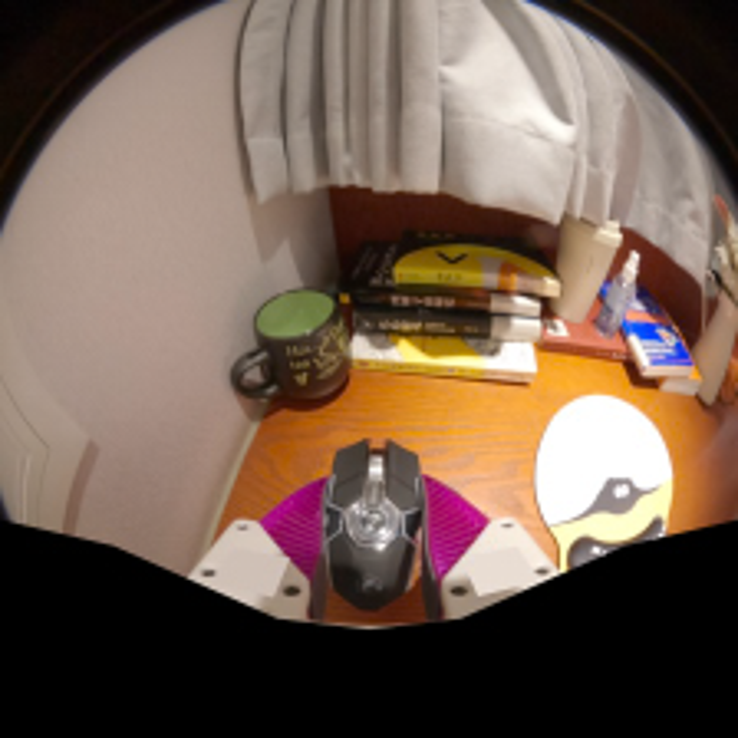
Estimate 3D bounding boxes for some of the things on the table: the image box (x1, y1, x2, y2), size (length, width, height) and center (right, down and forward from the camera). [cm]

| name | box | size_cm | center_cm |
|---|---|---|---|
| black mug | [231, 290, 349, 399] | [11.4, 7.8, 10.1] | [-7.6, -1.0, 28.9] |

